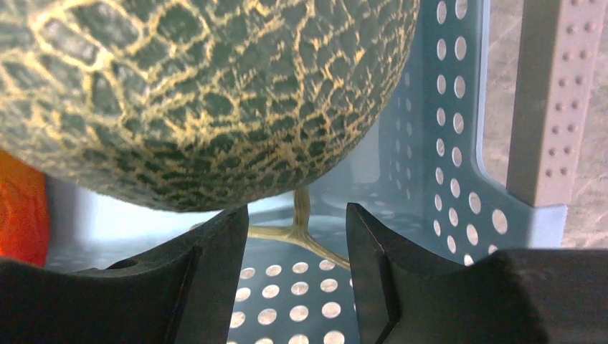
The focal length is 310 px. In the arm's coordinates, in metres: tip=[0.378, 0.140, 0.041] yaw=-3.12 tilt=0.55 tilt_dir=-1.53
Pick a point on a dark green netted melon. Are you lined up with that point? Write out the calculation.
Dark green netted melon: at (186, 104)
Where the gripper would land: (299, 192)
Error right in the picture ≈ -0.016 m
Error up in the picture ≈ 0.058 m
Picture right, in the arm's axes = (cos(yaw), sin(yaw)) = (cos(-3.12), sin(-3.12)) = (-1.000, -0.022)
Picture up, in the arm's axes = (-sin(yaw), cos(yaw)) = (0.022, -1.000)
Move = error right × picture right + error up × picture up = -0.016 × (-1.000, -0.022) + 0.058 × (0.022, -1.000) = (0.017, -0.058) m
Target = tip + move = (0.378, 0.140) + (0.017, -0.058) = (0.395, 0.082) m
Distance to move = √(0.017² + (-0.058)²) = 0.060 m
Lined up (within 0.02 m)? 0.060 ≥ 0.02, so no
